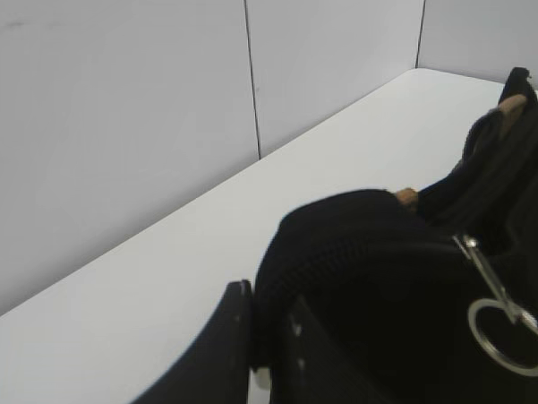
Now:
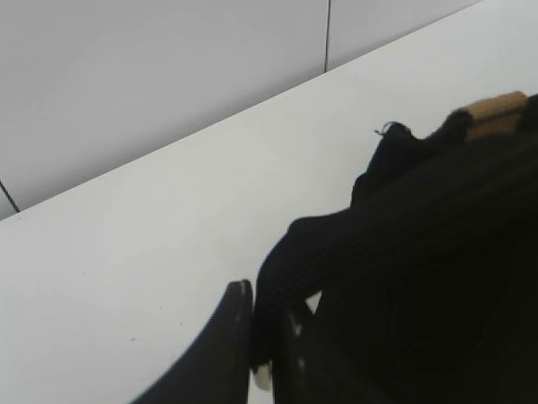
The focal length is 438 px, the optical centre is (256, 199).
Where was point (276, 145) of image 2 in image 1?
[219, 235]
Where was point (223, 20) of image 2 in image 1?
[155, 126]
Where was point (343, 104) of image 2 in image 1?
[279, 187]
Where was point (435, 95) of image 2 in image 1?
[361, 169]
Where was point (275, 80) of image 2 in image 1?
[212, 172]
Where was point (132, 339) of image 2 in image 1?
out of view
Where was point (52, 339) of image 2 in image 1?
out of view
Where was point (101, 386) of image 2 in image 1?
out of view
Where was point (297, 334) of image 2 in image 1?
on the gripper
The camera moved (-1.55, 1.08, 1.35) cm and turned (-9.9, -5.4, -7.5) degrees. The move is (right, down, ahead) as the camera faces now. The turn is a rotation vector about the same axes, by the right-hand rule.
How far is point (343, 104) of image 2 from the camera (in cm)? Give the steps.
Same point in image 1: (279, 187)
Lens distortion: small
Corrected for the turn = (279, 187) rotated by (9.9, 5.4, 7.5) degrees = (328, 116)
Shift in x = 328 - 343 = -15 px
Pixels from centre = 328 - 256 = 72 px
Depth = (focal length * move right - pixels from centre * move ahead) / shift = (438 * (-1.55) - 72 * 1.35) / (-15) = (-678.9 - 97.2) / (-15) = -776.1 / (-15) = 51.7 cm
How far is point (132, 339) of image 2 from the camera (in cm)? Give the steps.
Same point in image 1: out of view, so can't triangulate
Depth: about 31.8 cm
